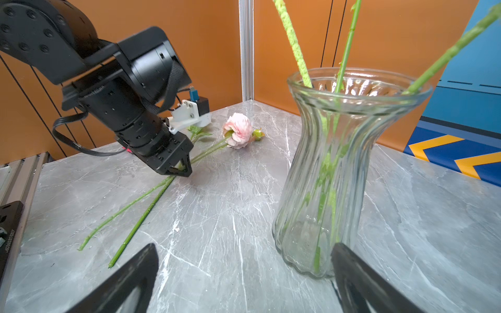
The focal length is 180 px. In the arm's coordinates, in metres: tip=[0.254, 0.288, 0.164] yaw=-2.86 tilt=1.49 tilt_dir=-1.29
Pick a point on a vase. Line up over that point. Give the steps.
Vase: pixel (345, 119)
Spot straight below the gripper: below the image
Error right in the image ≈ 0.072 m
Error up in the image ≈ 0.058 m
Image right, in the arm's axes = (cos(yaw), sin(yaw)) = (cos(-2.86), sin(-2.86)) = (-0.961, -0.278)
Image up, in the arm's axes = (-sin(yaw), cos(yaw)) = (0.278, -0.961)
Move = error right * image right + error up * image up = 0.072 * (-0.961, -0.278) + 0.058 * (0.278, -0.961) = (-0.053, -0.076) m
Goal = tip + move = (0.254, 0.288) + (-0.053, -0.076) = (0.201, 0.212) m
Distance to move = sqrt((-0.053)^2 + (-0.076)^2) = 0.093 m
Already lined up (within 0.02 m)? 0.093 >= 0.02, so no
